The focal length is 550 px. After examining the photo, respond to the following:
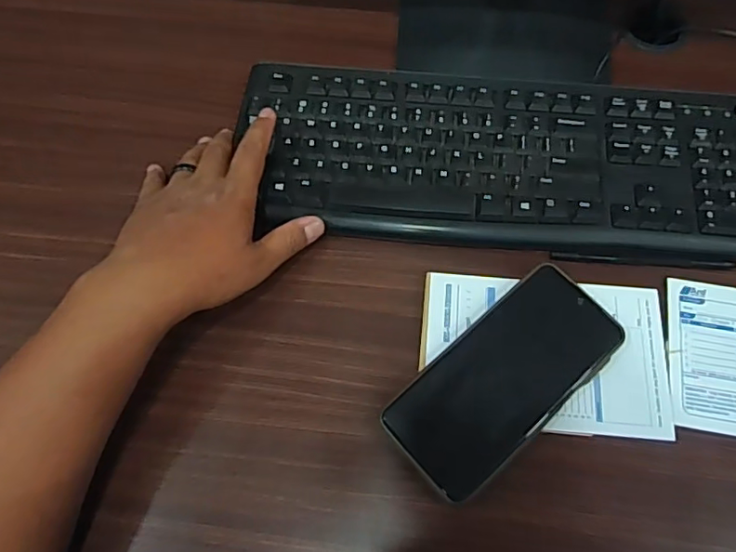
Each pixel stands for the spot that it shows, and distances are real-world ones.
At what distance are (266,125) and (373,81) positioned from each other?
10.6 centimetres

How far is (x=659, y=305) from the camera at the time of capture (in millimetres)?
384

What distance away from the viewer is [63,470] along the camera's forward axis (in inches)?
12.46

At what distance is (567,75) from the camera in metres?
0.454

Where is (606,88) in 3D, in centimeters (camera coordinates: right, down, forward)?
(19.7, -15.4, 44.3)

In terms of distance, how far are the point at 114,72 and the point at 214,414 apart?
0.324 m

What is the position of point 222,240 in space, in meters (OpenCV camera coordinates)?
(-0.093, -0.023, 0.363)

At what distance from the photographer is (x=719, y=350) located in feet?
1.214

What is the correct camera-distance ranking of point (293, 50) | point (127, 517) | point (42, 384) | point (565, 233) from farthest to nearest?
point (293, 50) → point (565, 233) → point (127, 517) → point (42, 384)

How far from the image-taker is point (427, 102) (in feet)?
1.475

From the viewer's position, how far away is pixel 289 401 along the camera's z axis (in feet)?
1.237

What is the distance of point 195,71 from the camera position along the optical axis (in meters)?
0.507

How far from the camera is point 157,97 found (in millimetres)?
492

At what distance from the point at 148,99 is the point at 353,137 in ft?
0.623

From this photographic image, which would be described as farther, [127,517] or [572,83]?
[572,83]

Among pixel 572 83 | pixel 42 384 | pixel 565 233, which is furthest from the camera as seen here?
pixel 572 83

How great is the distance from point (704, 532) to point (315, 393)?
26.2 centimetres

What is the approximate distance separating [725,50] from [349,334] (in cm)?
42.9

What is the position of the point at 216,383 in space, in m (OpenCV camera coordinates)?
(-0.103, 0.073, 0.384)

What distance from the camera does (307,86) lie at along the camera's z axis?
462 millimetres

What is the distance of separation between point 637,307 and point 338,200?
0.232 meters

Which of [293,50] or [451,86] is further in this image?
[293,50]

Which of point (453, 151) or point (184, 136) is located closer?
point (453, 151)
